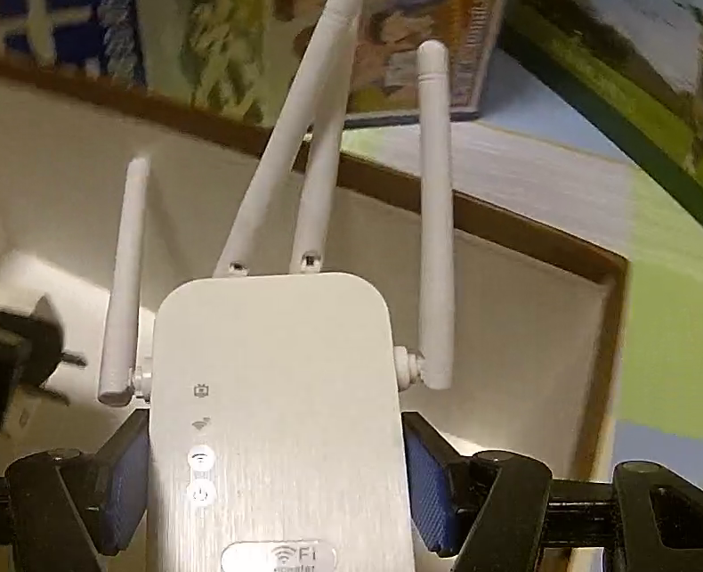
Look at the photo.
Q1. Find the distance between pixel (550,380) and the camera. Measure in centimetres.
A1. about 20.1 cm

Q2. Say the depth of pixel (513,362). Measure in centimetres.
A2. about 20.8 cm

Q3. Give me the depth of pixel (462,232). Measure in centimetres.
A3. about 18.1 cm

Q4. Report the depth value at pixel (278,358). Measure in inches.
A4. about 5.1 in

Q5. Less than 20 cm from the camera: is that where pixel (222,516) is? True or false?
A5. true

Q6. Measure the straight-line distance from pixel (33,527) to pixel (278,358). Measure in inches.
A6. about 2.6 in

